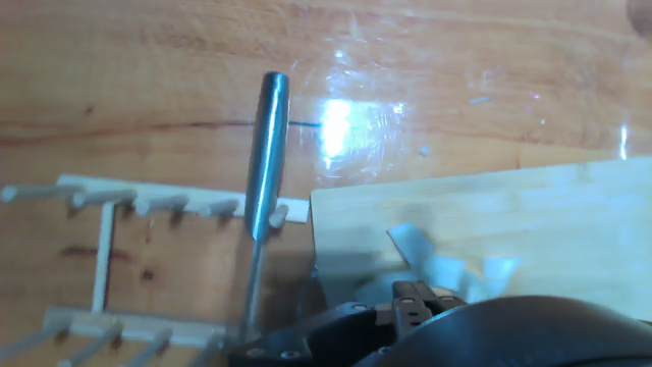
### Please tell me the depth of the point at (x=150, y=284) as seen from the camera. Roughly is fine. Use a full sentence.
From the viewpoint of this photo, the point at (x=150, y=284) is 414mm away.

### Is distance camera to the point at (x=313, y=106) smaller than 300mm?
No

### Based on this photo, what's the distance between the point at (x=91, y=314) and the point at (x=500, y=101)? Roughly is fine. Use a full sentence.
The 3D distance between the point at (x=91, y=314) and the point at (x=500, y=101) comes to 413mm.

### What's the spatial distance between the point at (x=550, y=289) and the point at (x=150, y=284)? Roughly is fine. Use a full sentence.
As the crow flies, the point at (x=550, y=289) to the point at (x=150, y=284) is 355mm.

